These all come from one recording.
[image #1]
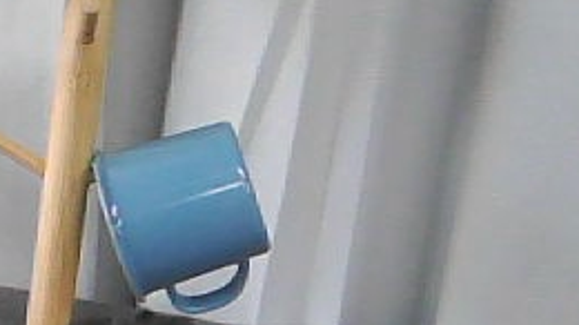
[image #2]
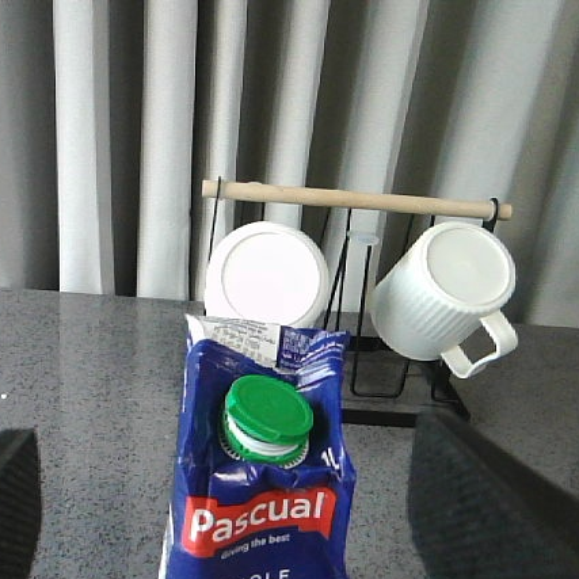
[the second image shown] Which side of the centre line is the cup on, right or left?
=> Right
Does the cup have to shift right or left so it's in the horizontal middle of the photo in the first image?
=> Right
